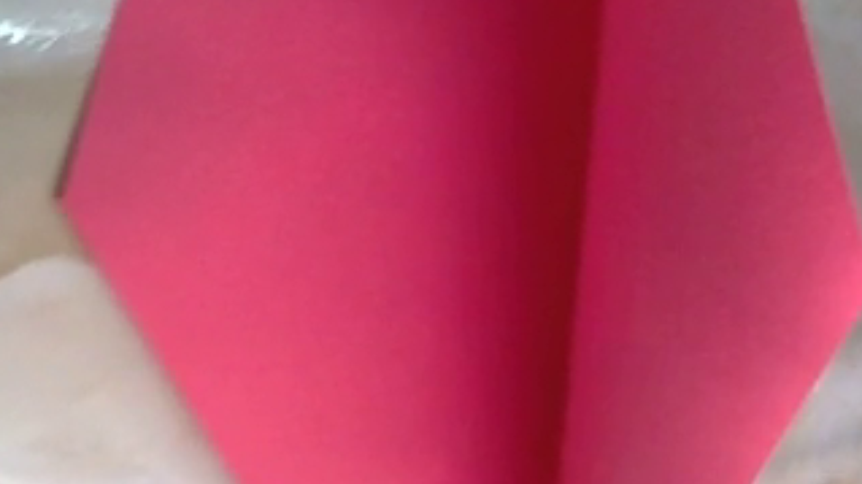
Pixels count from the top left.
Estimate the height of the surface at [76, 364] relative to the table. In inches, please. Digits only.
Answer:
0.0
